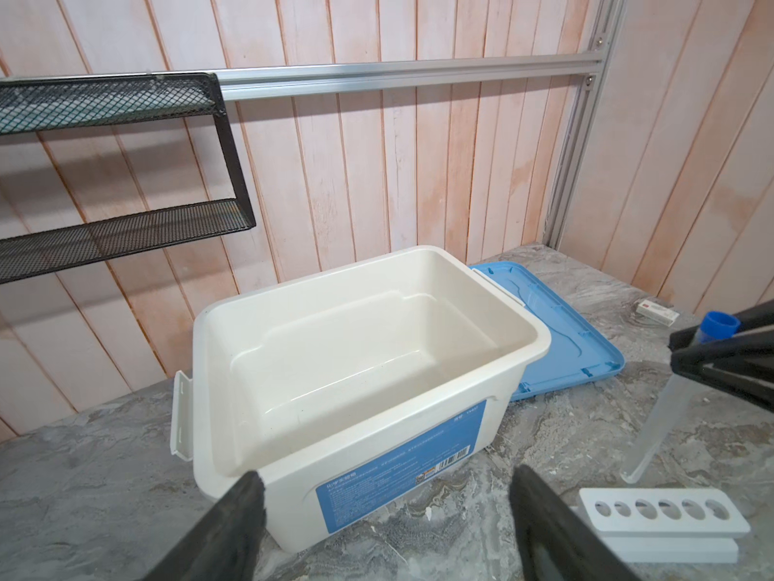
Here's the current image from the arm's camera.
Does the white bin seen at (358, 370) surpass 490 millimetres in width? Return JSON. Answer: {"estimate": false}
